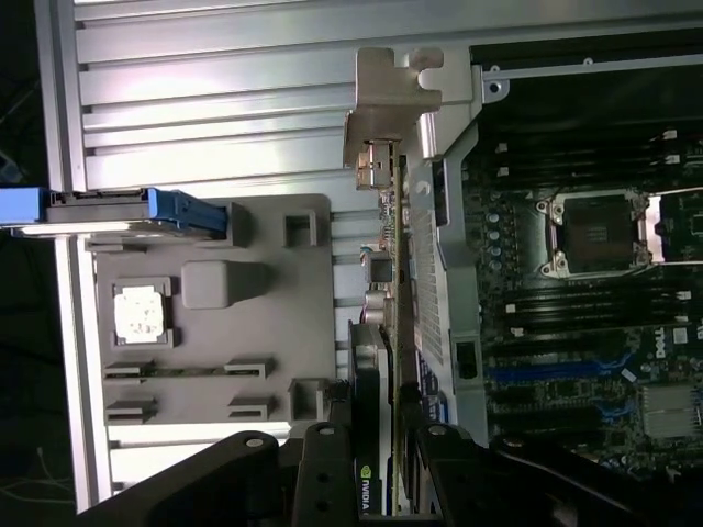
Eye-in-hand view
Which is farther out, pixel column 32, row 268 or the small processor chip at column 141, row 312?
Pixel column 32, row 268
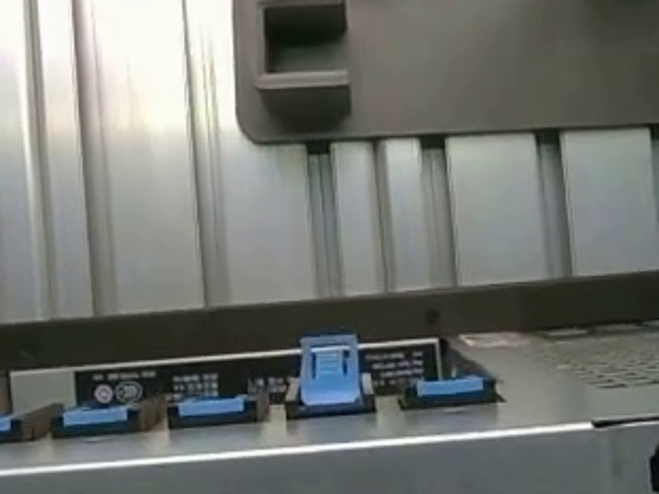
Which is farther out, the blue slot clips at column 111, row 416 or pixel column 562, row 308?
Pixel column 562, row 308
